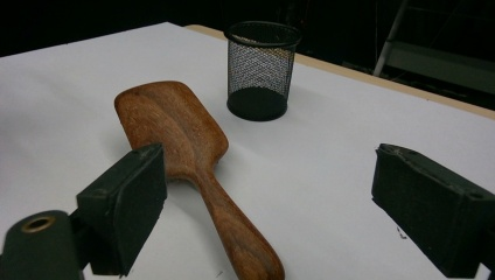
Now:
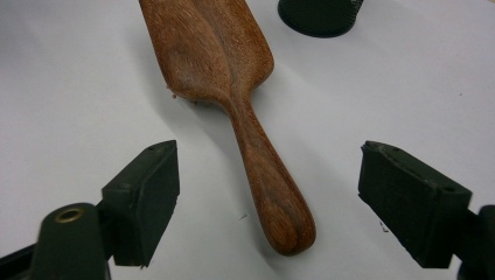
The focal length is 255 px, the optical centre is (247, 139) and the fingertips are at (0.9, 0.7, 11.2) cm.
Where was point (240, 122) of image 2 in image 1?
[206, 189]
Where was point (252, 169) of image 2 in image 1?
[221, 225]
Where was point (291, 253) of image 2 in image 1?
out of view
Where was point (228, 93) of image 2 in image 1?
[193, 168]
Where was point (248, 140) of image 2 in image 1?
[214, 202]
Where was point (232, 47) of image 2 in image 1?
[194, 133]
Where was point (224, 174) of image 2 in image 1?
[198, 238]
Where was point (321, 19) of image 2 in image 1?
[261, 108]
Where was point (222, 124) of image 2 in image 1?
[192, 196]
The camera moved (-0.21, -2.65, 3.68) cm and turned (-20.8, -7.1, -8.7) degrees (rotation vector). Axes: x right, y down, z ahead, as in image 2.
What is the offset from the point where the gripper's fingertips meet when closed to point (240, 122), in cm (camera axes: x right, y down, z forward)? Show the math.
Match in image 1: (206, 189)
Lens distortion: small
With the camera's turn undone = (206, 189) rotated by (20.8, 7.1, 8.7) degrees = (238, 91)
Shift in y = 91 - 122 = -31 px
Pixels from centre = 91 - 139 = -48 px
Depth = (focal length * move down - pixels from centre * move ahead) / shift = (255 * (-2.65) - (-48) * 3.68) / (-31) = (-675.75 - (-176.64)) / (-31) = -499.11 / (-31) = 16.1 cm
Right of the camera = (x - centre x) * depth / focal length = (240 - 247) * 16.1 / 255 = -0.4 cm
Down from the camera = (y - centre y) * depth / focal length = (122 - 139) * 16.1 / 255 = -1.1 cm
Offset = (right, down, depth) - fingertips = (-0.4, -1.1, 16.1) - (0.9, 0.7, 11.2) = (-1.3, -1.8, 4.9) cm
Is that point where the fingertips would close? no
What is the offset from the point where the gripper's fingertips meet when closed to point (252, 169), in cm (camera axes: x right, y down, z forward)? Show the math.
Match in image 1: (221, 225)
Lens distortion: small
With the camera's turn undone = (221, 225) rotated by (20.8, 7.1, 8.7) degrees = (248, 127)
Shift in y = 127 - 169 = -42 px
Pixels from centre = 127 - 139 = -12 px
Depth = (focal length * move down - pixels from centre * move ahead) / shift = (255 * (-2.65) - (-12) * 3.68) / (-42) = (-675.75 - (-44.16)) / (-42) = -631.59 / (-42) = 15.0 cm
Right of the camera = (x - centre x) * depth / focal length = (252 - 247) * 15.0 / 255 = 0.3 cm
Down from the camera = (y - centre y) * depth / focal length = (169 - 139) * 15.0 / 255 = 1.8 cm
Offset = (right, down, depth) - fingertips = (0.3, 1.8, 15.0) - (0.9, 0.7, 11.2) = (-0.6, 1.1, 3.8) cm
Is that point where the fingertips would close? no
